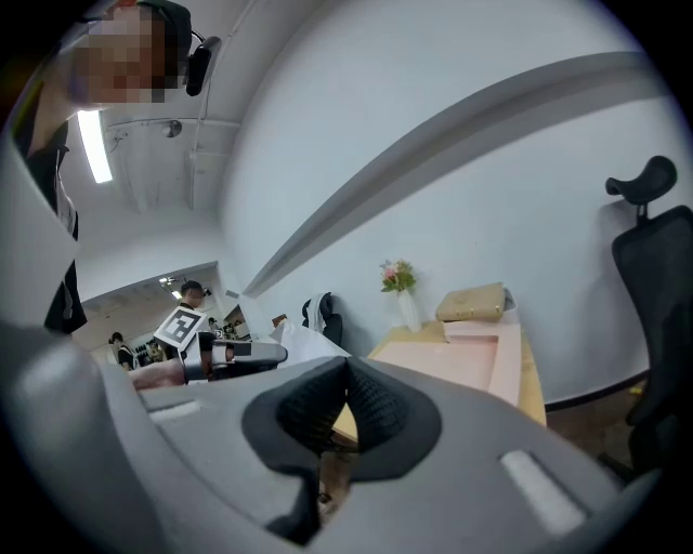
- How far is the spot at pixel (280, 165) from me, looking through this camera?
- 1013 millimetres
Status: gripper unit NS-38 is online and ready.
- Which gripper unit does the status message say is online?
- NS-38
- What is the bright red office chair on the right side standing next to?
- The chair is black, not red; it's by a white wall.
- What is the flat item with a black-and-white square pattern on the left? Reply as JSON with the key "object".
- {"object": "fiducial marker"}
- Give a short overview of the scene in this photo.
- A fisheye view looks past grey and black gripper jaws into a white-walled indoor room. A wooden table holds a pale pink tray-like item, a tan case-like object and a vase of flowers, with black office chairs nearby. Several people are visible on the left, one of them close to the camera with a blurred face.
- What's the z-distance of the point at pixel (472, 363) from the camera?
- 385 millimetres
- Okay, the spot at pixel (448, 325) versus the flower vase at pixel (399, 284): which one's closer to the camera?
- the spot at pixel (448, 325)
